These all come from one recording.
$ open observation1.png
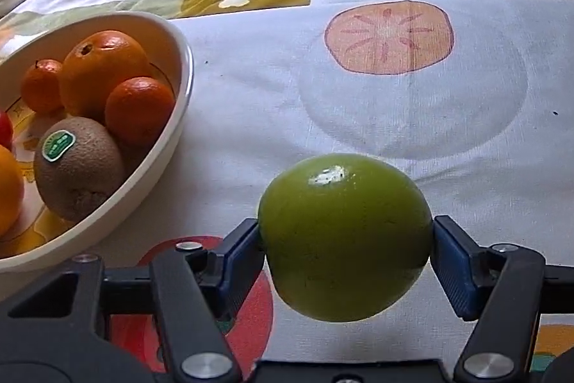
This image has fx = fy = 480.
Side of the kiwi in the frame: left.
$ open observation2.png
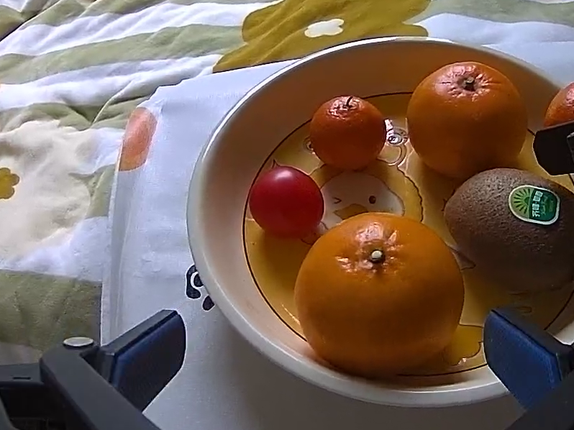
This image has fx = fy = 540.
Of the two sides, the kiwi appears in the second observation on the right.
